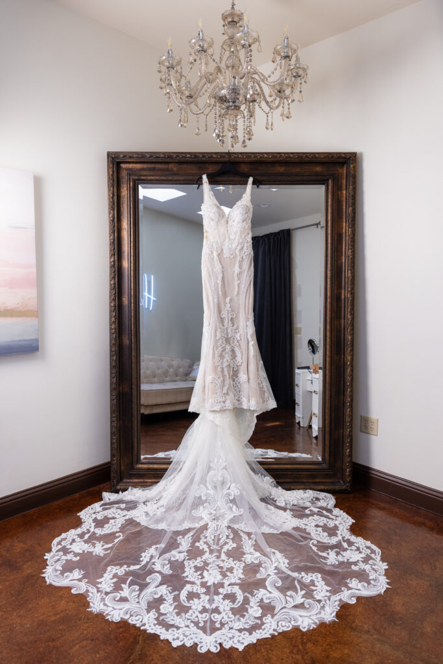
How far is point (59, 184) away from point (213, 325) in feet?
4.06

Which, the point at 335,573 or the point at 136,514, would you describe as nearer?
the point at 335,573

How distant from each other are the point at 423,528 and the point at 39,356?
2285mm

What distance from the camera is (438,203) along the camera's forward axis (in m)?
2.35

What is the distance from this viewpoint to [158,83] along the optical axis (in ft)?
9.67

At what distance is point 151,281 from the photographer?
8.56 ft

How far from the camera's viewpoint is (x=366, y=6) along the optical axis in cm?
245

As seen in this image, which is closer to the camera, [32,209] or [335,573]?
[335,573]

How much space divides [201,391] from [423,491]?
138 centimetres

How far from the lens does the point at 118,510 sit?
2365 millimetres

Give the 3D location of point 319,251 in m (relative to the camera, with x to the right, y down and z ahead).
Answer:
(0.61, -0.50, 2.65)

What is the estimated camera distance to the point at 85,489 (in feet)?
8.88

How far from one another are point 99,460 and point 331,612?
5.68 ft

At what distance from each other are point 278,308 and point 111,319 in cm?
101

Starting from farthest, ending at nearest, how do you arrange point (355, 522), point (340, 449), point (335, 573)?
point (340, 449), point (355, 522), point (335, 573)

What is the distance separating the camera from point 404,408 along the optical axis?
8.31ft

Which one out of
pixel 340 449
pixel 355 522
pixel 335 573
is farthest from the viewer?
pixel 340 449

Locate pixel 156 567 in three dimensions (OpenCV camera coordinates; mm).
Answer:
(-278, 1009, 1835)

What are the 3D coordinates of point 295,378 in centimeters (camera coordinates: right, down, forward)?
(46, 29, 265)

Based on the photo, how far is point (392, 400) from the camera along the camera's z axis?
2.59 meters

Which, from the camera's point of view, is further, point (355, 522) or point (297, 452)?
point (297, 452)

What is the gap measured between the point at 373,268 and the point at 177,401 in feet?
4.80

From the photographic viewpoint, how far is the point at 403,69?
2.47 m
